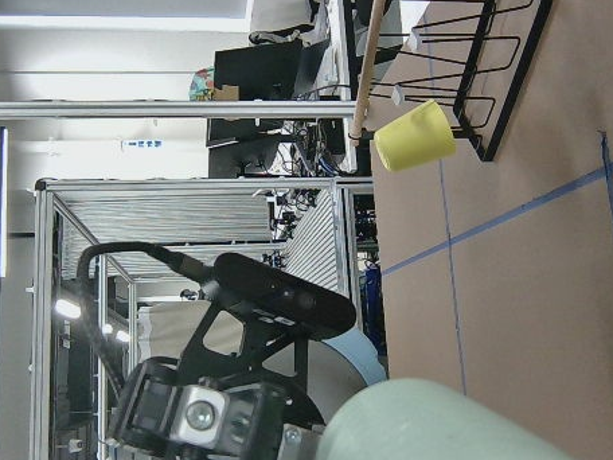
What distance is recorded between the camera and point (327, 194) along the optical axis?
2087mm

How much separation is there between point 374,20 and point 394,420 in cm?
65.9

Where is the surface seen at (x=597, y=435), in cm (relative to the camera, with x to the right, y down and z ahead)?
(29.3, 20.7, 64.1)

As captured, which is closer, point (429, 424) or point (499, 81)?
point (429, 424)

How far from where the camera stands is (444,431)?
149mm

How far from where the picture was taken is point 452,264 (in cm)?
99.1

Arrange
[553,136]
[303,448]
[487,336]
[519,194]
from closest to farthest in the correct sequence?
[303,448] → [553,136] → [519,194] → [487,336]

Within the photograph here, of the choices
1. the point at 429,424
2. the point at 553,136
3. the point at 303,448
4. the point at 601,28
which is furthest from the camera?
the point at 553,136

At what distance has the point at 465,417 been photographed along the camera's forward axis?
154mm

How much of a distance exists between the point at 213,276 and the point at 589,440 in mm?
509

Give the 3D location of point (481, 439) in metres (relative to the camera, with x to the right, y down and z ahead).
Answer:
(0.039, 0.047, 0.142)

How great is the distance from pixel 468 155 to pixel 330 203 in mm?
1168

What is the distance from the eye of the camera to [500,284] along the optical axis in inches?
32.88

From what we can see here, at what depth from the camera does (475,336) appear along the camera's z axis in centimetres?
92.2

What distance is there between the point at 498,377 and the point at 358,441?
74.4 centimetres

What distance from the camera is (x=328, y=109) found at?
1.404 m

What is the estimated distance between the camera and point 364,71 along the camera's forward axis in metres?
0.816

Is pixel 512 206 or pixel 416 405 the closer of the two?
pixel 416 405

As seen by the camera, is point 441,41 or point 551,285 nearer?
point 551,285

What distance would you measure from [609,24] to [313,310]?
44.9 cm

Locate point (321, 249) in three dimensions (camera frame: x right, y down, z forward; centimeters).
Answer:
(5.4, 7.0, 222.5)

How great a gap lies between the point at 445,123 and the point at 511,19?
15.3cm

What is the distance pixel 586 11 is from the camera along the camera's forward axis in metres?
0.634
